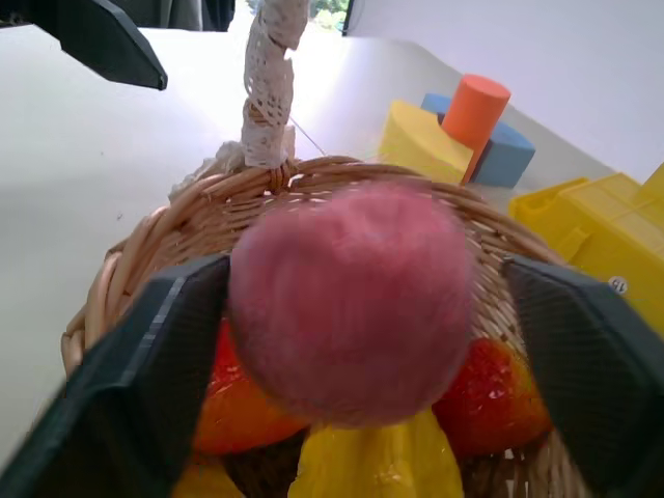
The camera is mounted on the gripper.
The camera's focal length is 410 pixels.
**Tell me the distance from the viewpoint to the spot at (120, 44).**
159mm

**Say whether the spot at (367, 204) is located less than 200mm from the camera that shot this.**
yes

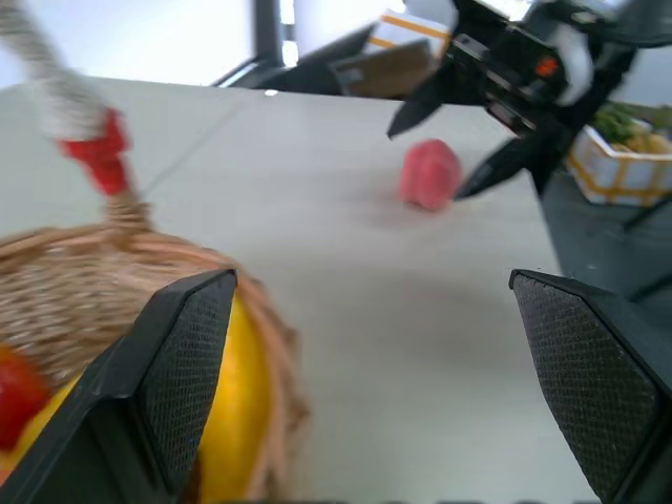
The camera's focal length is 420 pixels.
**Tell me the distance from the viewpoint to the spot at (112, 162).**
159mm

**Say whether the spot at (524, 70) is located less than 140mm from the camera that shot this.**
no

